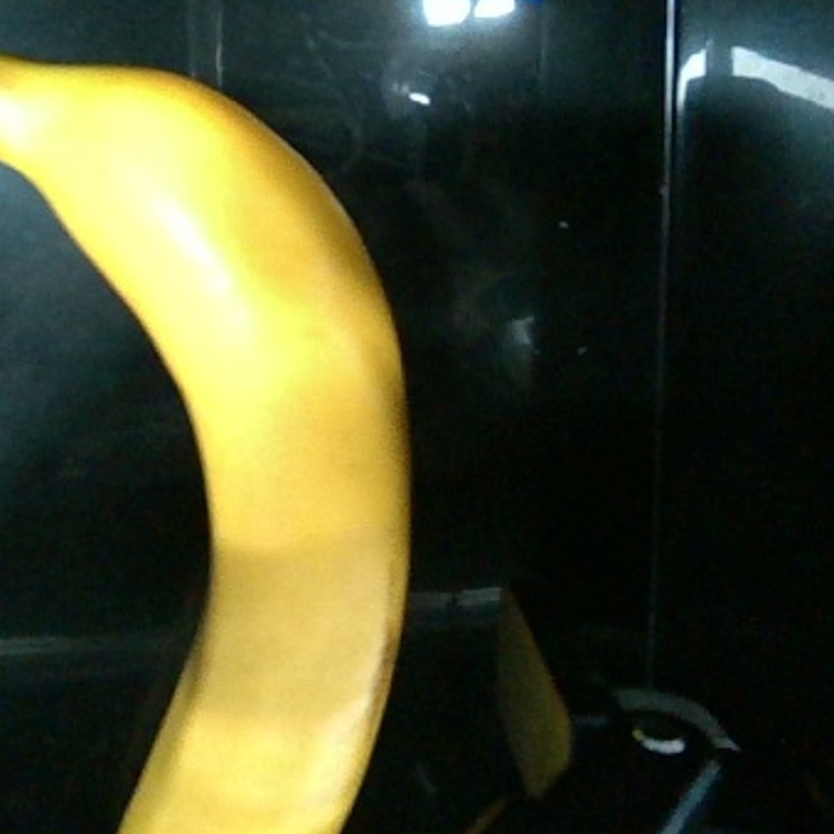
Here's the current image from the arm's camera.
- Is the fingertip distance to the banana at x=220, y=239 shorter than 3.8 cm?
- no
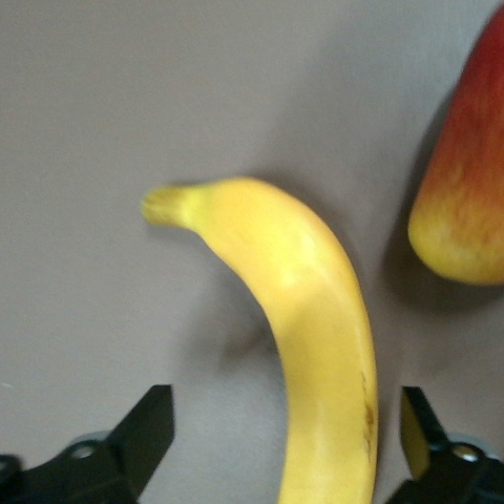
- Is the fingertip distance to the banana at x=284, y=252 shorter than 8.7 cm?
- yes
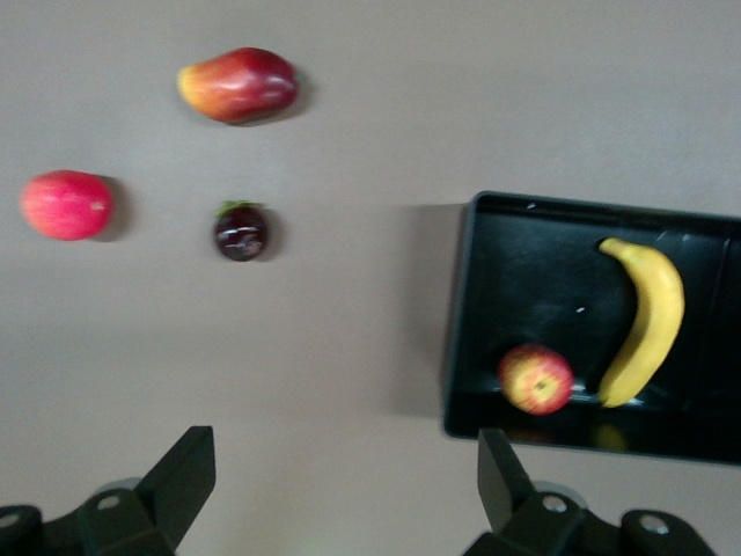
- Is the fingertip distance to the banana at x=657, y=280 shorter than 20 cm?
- no
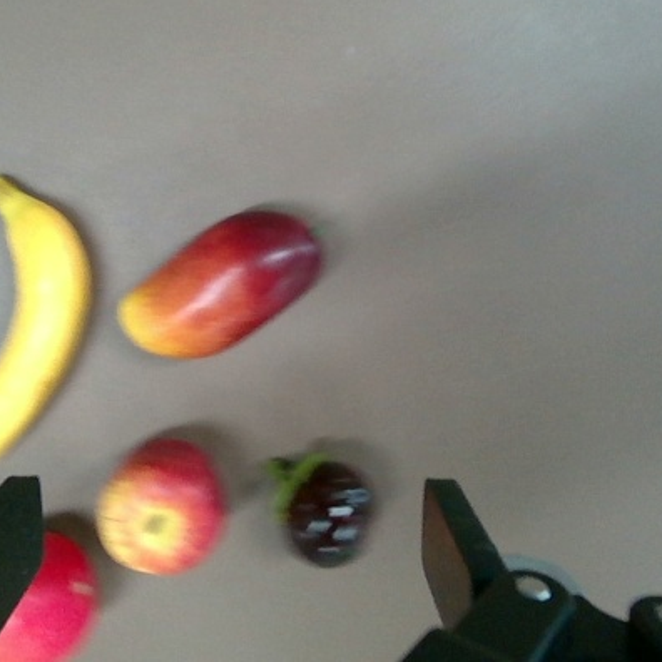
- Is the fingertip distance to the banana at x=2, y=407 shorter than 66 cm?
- yes
